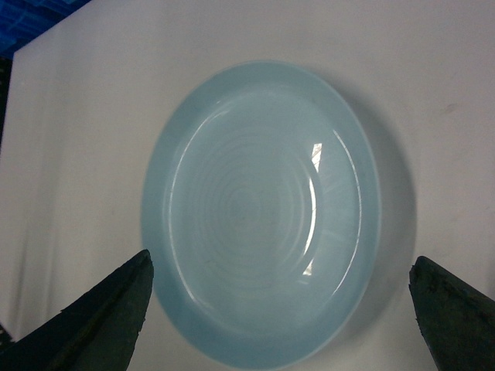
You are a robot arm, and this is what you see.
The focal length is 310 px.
**Looking at the image, how far left or right of the fingertips is the oval dish near (259, 212)?**
left by 0.6 cm

**What's the forward offset of the oval dish near (259, 212) from the fingertips along the tool axis?**
around 9.0 cm

